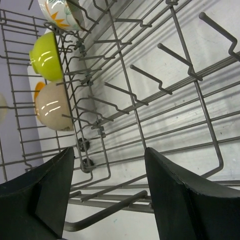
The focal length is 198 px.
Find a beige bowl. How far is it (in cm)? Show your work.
Location: (53, 106)
Edges: (47, 84), (56, 130)
Size in pixels = √((56 − 47)² + (130 − 84)²) = 47 px
True size ≈ 9.4 cm
Depth = focal length × true size ÷ size in pixels = 198 × 9.4 ÷ 47 = 39.6 cm
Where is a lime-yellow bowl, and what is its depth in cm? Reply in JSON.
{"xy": [46, 56], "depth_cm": 39.4}
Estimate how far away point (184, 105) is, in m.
0.278
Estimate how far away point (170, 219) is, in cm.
9.2
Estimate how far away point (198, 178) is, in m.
0.087
